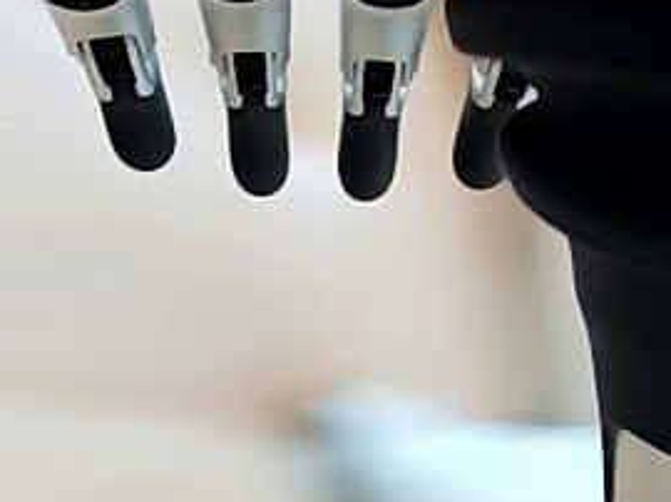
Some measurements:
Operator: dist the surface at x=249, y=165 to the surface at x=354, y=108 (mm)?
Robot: 34 millimeters.
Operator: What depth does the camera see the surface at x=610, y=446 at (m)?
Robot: 0.072 meters.
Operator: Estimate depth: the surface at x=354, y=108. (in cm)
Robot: 17.5 centimeters.
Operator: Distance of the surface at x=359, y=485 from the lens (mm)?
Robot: 421 millimeters.
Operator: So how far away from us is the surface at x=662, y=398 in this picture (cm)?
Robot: 6.3 centimeters.
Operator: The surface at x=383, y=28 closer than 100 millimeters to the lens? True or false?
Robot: False.
